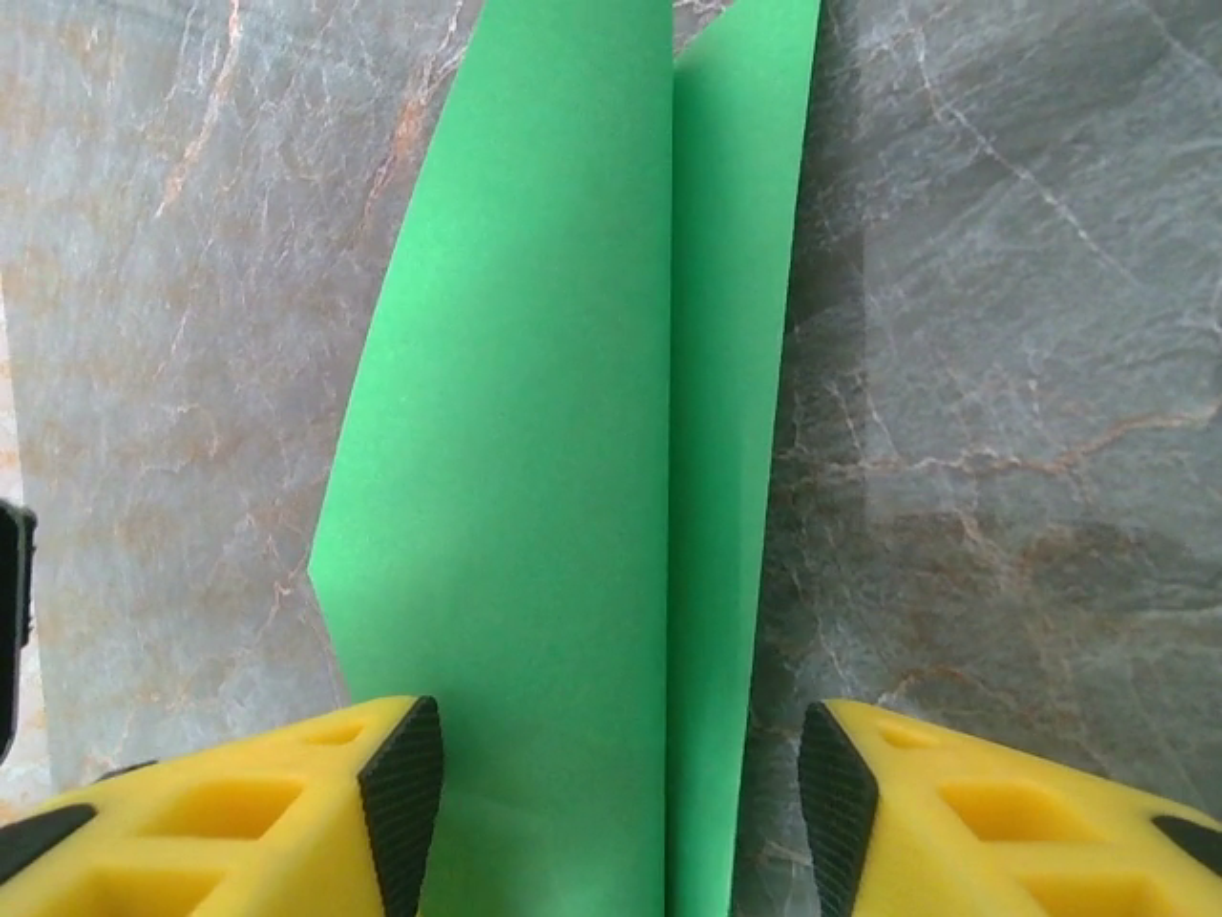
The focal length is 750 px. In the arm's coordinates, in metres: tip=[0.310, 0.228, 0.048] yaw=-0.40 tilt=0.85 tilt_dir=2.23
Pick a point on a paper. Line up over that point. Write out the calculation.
Paper: pixel (554, 478)
Where the gripper would land: (745, 675)
Gap right in the picture ~ -0.013 m
Gap up in the picture ~ 0.030 m
Picture right, in the arm's axes = (cos(yaw), sin(yaw)) = (cos(-0.40), sin(-0.40)) = (0.921, -0.389)
Picture up, in the arm's axes = (-sin(yaw), cos(yaw)) = (0.389, 0.921)
Move = gap right * picture right + gap up * picture up = -0.013 * (0.921, -0.389) + 0.030 * (0.389, 0.921) = (0.000, 0.033) m
New position = tip + move = (0.310, 0.228) + (0.000, 0.033) = (0.310, 0.261) m
Length of the move = sqrt(0.000**2 + 0.033**2) = 0.033 m
Lined up already (within 0.02 m)? 0.033 >= 0.02, so no
